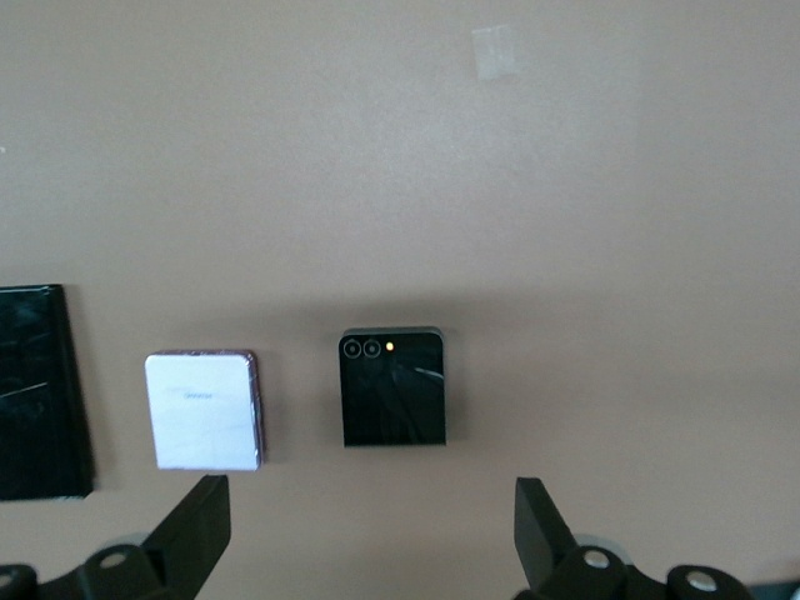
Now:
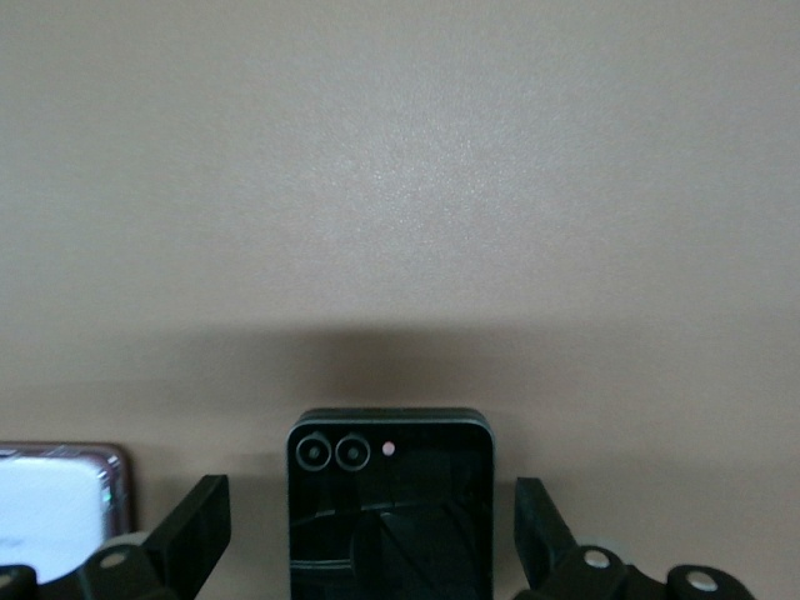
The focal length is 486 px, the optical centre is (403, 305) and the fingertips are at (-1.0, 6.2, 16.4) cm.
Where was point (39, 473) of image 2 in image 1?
[217, 362]
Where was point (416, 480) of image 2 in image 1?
[404, 362]
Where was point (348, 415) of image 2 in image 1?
[368, 330]
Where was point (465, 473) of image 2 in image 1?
[429, 358]
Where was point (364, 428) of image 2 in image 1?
[377, 336]
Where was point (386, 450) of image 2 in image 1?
[388, 347]
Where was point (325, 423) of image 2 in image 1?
[357, 334]
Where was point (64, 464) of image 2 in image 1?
[228, 357]
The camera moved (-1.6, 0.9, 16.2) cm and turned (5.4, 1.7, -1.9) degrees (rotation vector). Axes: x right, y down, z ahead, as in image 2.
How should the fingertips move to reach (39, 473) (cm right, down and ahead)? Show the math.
In image 1: (217, 362)
Lens distortion: small
With the camera's turn undone = (217, 362) rotated by (-5.4, -1.7, 1.9) degrees = (195, 403)
Disparity in x = 195 - 39 = 156 px
Pixels from centre = 195 - 403 = -208 px
Depth = (focal length * move right - pixels from centre * move ahead) / disparity = (486 * (-1.6) - (-208) * 16.2) / 156 = (-777.6 - (-3369.6)) / 156 = 2592 / 156 = 16.6 cm
Right of the camera ≈ -12.6 cm
Down from the camera ≈ 5.8 cm
From the fingertips = (right, down, depth) - fingertips = (-12.6, 5.8, 16.6) - (-1.0, 6.2, 16.4) = (-11.6, -0.4, 0.2) cm
Is that point where the fingertips would close? no
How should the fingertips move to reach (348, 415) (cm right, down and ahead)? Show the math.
In image 1: (368, 330)
Lens distortion: small
With the camera's turn undone = (368, 330) rotated by (-5.4, -1.7, 1.9) degrees = (351, 375)
Disparity in y = 375 - 415 = -40 px
Pixels from centre = 375 - 305 = 70 px
Depth = (focal length * move down - pixels from centre * move ahead) / disparity = (486 * 0.9 - 70 * 16.2) / (-40) = (437.4 - 1134) / (-40) = -696.6 / (-40) = 17.4 cm
Right of the camera = (x - centre x) * depth / focal length = (348 - 403) * 17.4 / 486 = -2.0 cm
Down from the camera = (y - centre y) * depth / focal length = (415 - 305) * 17.4 / 486 = 3.9 cm
From the fingertips = (right, down, depth) - fingertips = (-2.0, 3.9, 17.4) - (-1.0, 6.2, 16.4) = (-1.0, -2.3, 1.0) cm
Is that point where the fingertips would close? no
